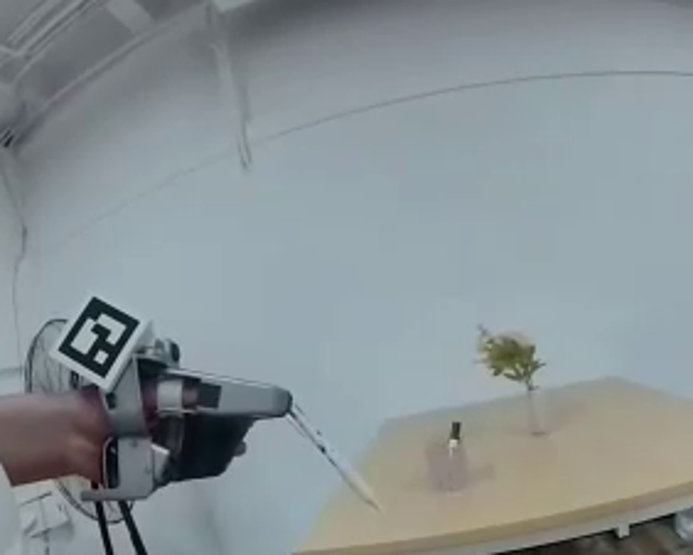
[INFO] distance from the surface at column 539, row 94 to the surface at column 657, row 455 (feet): 5
[INFO] distance from the surface at column 497, row 207 to the surface at column 662, row 295 (feet): 3
[INFO] distance from the surface at column 554, row 77 to the surface at column 500, row 507 (feet): 6
[INFO] depth of the surface at column 554, row 77 (feet): 5
[INFO] the surface at column 492, row 69 camera distance (feet): 5
[INFO] the surface at column 500, row 507-the surface at column 497, row 207 closer to camera: surface at column 500, row 507
[INFO] the surface at column 539, row 94 compared to the surface at column 662, row 295, nearer: surface at column 662, row 295
